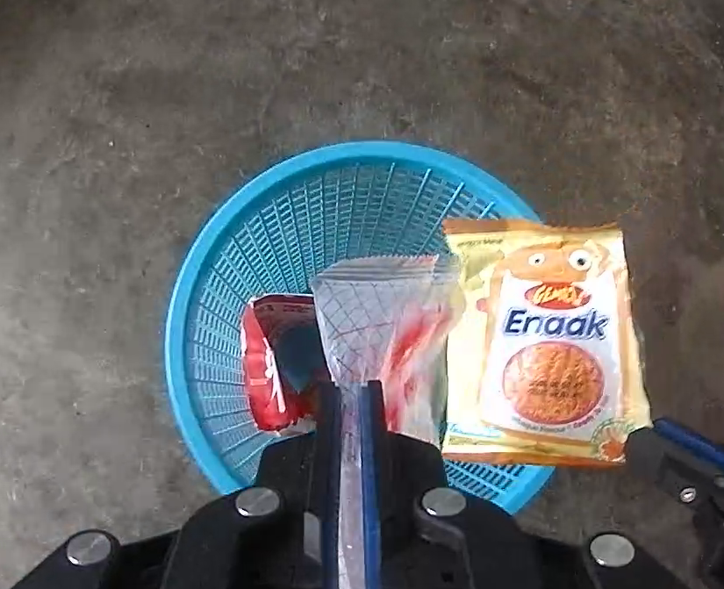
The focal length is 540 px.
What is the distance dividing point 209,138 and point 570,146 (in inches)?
16.49

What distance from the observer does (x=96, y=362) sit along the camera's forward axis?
490mm

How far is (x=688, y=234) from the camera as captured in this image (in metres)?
0.592

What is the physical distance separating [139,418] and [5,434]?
0.160 meters

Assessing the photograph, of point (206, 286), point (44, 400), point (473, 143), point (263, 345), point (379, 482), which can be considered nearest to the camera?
point (379, 482)

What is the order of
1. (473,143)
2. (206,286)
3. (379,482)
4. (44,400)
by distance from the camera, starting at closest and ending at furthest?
(379,482) < (206,286) < (44,400) < (473,143)

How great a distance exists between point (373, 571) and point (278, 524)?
0.017 meters

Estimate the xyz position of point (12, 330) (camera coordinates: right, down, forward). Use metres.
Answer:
(-0.370, 0.043, 0.485)

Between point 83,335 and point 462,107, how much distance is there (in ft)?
1.586

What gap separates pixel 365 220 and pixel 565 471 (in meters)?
0.347

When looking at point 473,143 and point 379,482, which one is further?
point 473,143

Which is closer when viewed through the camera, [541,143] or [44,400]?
[44,400]

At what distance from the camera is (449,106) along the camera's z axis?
0.586 metres

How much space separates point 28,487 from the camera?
455 millimetres

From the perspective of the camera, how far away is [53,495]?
0.457 m

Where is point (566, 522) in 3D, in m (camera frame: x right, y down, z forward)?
(0.215, 0.242, 0.504)

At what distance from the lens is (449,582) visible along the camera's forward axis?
0.071 meters

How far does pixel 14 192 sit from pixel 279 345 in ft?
1.312

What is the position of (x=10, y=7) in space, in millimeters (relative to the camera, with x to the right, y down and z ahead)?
(-498, -399, 562)

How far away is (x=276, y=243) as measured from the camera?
360 mm

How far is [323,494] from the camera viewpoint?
0.283ft

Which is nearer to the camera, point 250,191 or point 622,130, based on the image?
point 250,191

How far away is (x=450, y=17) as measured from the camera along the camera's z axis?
2.024 feet
